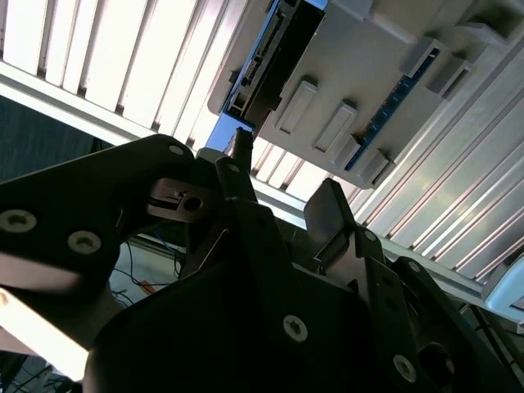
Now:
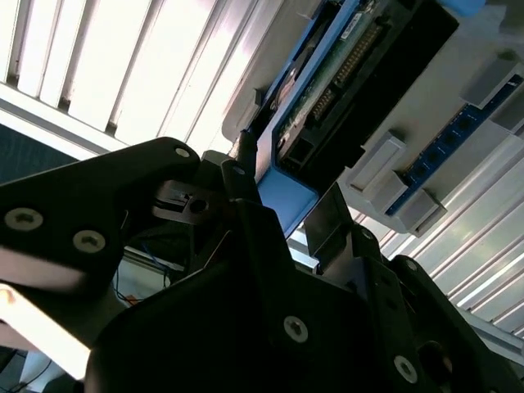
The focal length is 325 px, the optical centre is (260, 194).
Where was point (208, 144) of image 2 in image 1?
[196, 117]
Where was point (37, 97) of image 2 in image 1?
[60, 86]
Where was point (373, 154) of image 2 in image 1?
[331, 120]
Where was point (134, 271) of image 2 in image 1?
[146, 257]
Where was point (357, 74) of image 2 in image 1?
[268, 48]
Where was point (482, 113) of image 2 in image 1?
[413, 81]
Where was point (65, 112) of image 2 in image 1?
[83, 97]
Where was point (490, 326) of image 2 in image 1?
[453, 273]
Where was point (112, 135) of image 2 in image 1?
[120, 114]
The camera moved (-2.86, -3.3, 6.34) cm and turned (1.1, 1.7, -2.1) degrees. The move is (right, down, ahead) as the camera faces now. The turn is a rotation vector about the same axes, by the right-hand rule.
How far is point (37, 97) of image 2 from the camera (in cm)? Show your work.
Match in image 1: (60, 86)
Lens distortion: small
With the camera's turn undone = (60, 86) rotated by (-1.1, -1.7, 2.1) degrees = (52, 83)
Disparity in x = 52 − 37 = 15 px
Pixels from centre = 52 − 260 = -208 px
Depth = (focal length × move right − pixels from centre × move ahead) / disparity = (325 × (-2.86) − (-208) × 6.34) / 15 = (-929.5 − (-1318.72)) / 15 = 389.22 / 15 = 25.9 cm
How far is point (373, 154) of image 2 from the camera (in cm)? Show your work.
Match in image 1: (331, 120)
Lens distortion: small
With the camera's turn undone = (331, 120) rotated by (-1.1, -1.7, 2.1) degrees = (323, 129)
Disparity in x = 323 − 373 = -50 px
Pixels from centre = 323 − 260 = 63 px
Depth = (focal length × move right − pixels from centre × move ahead) / disparity = (325 × (-2.86) − 63 × 6.34) / (-50) = (-929.5 − 399.42) / (-50) = -1328.92 / (-50) = 26.6 cm
